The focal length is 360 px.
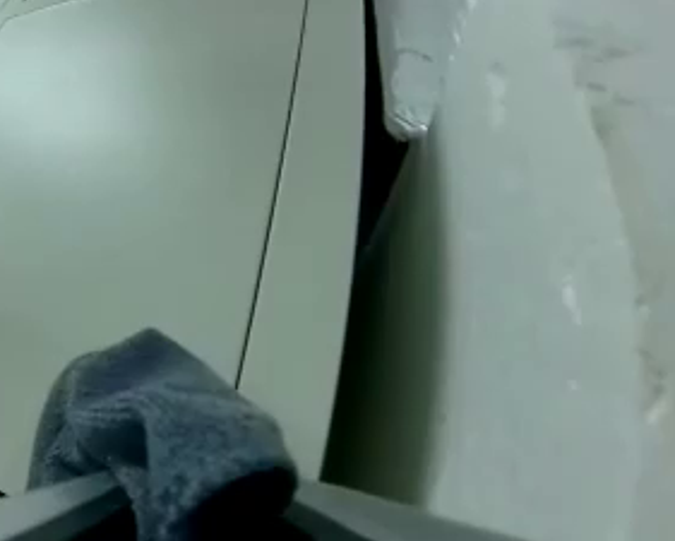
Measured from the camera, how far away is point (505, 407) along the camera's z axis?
0.103 m

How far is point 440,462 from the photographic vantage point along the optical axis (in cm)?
12.9

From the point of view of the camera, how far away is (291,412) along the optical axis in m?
0.112

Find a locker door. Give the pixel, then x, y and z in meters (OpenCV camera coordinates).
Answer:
(126, 200), at (-0.086, -0.031, 0.133)

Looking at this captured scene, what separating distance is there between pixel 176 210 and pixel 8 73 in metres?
0.194

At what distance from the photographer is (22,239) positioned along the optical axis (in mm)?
121

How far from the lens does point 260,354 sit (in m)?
0.117

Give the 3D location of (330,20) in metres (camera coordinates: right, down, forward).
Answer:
(0.004, -0.134, 0.182)

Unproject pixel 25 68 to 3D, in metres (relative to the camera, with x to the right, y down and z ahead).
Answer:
(-0.195, -0.144, 0.164)

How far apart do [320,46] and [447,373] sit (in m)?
0.160

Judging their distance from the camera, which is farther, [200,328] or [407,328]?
[407,328]

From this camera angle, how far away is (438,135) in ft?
0.654

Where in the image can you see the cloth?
(150,436)

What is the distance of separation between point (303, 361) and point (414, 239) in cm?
12.9

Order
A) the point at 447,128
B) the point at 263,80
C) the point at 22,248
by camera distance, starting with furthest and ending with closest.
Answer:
the point at 447,128 → the point at 263,80 → the point at 22,248

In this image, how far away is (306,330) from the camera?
122 mm

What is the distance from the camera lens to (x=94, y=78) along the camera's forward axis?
6.29 inches

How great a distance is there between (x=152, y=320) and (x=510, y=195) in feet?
0.418

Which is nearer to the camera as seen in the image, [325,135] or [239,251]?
[239,251]
